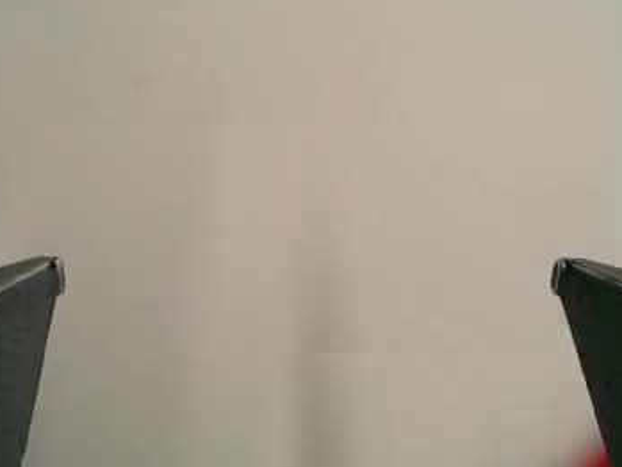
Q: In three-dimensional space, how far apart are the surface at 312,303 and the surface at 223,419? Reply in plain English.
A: Going straight from the surface at 312,303 to the surface at 223,419 covers 43 millimeters.
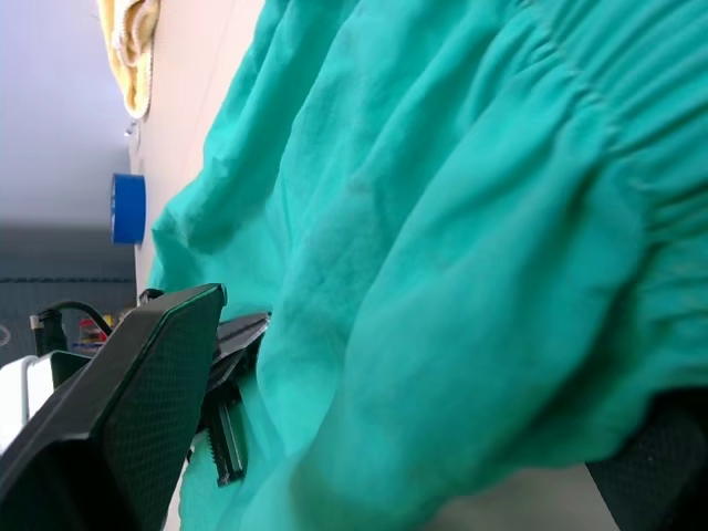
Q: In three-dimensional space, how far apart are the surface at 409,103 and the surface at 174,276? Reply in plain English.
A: Going straight from the surface at 409,103 to the surface at 174,276 covers 214 millimeters.
